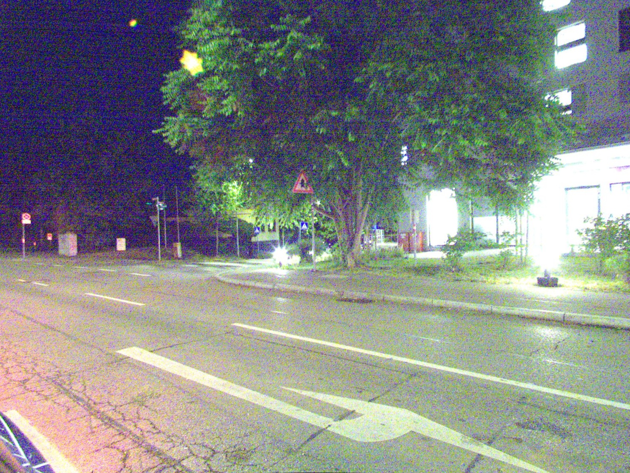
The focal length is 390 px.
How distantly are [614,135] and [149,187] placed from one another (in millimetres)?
30115

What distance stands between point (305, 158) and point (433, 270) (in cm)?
514

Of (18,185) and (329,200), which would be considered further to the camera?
(18,185)

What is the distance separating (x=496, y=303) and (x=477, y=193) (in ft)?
20.3

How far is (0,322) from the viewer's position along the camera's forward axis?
22.9 ft

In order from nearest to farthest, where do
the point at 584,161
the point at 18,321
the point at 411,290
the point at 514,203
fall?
the point at 18,321 → the point at 411,290 → the point at 514,203 → the point at 584,161

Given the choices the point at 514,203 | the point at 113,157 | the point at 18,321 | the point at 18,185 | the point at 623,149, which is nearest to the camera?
the point at 18,321

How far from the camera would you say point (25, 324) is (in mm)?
6745

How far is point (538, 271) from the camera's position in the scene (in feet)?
35.3

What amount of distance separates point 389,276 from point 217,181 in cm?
712

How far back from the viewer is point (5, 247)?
4422cm

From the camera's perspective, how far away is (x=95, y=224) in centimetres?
2948

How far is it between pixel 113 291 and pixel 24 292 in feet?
8.12

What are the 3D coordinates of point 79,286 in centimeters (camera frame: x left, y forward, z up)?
(716, 1207, -148)

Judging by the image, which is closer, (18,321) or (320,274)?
(18,321)

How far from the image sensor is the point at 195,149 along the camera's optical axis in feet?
36.5

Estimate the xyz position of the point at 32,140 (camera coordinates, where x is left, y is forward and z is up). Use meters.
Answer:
(27.60, 38.72, 9.09)

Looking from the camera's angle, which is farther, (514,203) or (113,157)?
(113,157)

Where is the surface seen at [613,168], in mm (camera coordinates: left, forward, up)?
(-13132, 17075, 2910)

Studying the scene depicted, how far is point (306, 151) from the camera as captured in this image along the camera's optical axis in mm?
11737

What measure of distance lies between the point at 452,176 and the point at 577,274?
4025 mm

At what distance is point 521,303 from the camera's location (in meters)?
7.04

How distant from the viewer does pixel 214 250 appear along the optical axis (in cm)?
3819
